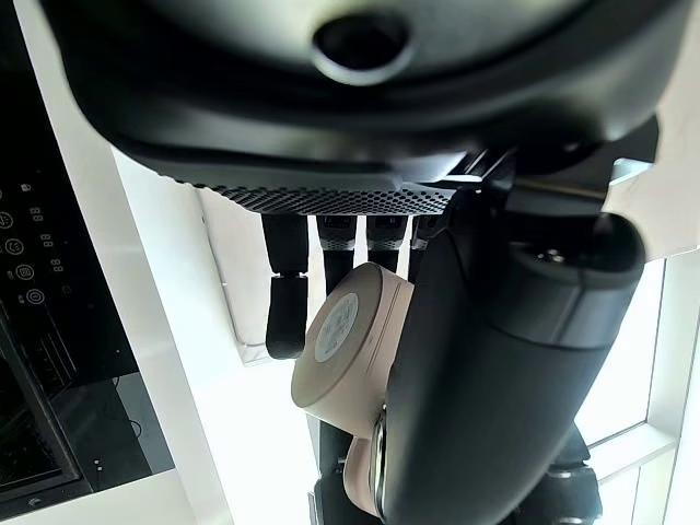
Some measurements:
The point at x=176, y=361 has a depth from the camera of 35 cm.
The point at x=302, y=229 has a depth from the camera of 14 cm.
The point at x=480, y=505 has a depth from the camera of 7 cm.
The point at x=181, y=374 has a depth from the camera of 36 cm.
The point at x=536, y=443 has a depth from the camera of 6 cm.
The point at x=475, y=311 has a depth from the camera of 6 cm.
